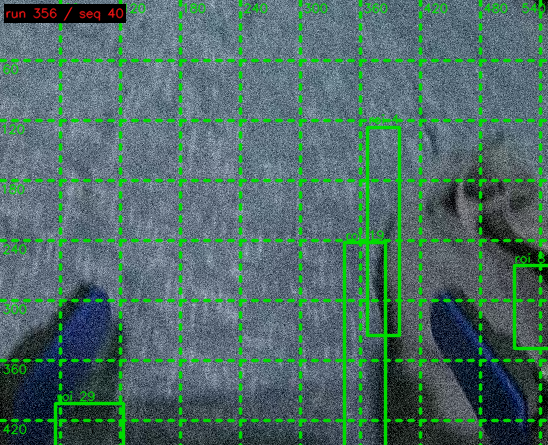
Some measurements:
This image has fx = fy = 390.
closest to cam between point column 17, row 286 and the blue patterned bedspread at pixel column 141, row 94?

Pretty sure it's point column 17, row 286.

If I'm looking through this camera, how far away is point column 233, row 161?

Around 18.5 cm.

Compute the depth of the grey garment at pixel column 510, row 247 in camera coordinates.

Approximately 17.6 cm.

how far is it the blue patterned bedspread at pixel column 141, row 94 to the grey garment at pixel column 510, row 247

I'd say 20.9 cm.

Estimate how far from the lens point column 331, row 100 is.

23.2 cm, roughly.

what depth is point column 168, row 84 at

That's 19.8 cm.

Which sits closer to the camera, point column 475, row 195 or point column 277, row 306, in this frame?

Point column 277, row 306 is closest.

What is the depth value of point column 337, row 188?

19.5 cm, roughly.

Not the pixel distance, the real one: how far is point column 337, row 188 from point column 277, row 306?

About 7.1 cm.

